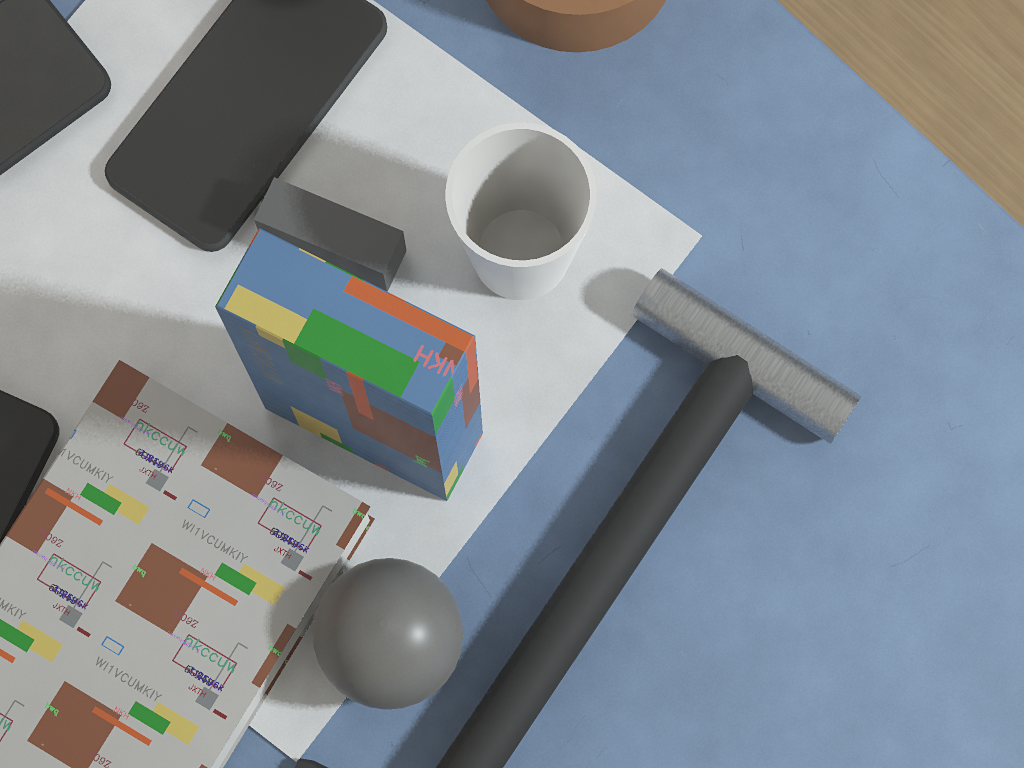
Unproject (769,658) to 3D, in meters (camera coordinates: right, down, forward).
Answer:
(0.118, 0.125, 1.063)

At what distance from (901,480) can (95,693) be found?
38.0 cm

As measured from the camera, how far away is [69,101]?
1115mm

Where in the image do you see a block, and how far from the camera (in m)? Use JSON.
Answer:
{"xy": [333, 233], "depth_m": 1.075}

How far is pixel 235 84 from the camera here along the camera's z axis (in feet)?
3.664

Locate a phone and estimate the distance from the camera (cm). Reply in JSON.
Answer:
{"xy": [241, 111], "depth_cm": 111.4}

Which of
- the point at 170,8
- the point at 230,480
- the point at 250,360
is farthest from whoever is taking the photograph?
the point at 170,8

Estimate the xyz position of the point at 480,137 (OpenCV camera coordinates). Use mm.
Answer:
(-14, -108, 1023)

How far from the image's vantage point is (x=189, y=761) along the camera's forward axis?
40.13 inches

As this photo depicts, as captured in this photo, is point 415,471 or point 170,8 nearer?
point 415,471

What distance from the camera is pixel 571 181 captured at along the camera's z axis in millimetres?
1046

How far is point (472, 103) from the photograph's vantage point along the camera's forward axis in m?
1.123

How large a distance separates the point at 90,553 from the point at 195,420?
0.249 feet

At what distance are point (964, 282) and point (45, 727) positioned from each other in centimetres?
47.2

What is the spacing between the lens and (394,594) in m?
1.005

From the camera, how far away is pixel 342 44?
1121 mm

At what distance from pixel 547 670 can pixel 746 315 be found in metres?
0.197

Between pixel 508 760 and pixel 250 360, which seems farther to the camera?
pixel 508 760

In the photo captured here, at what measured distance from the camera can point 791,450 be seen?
1085 mm
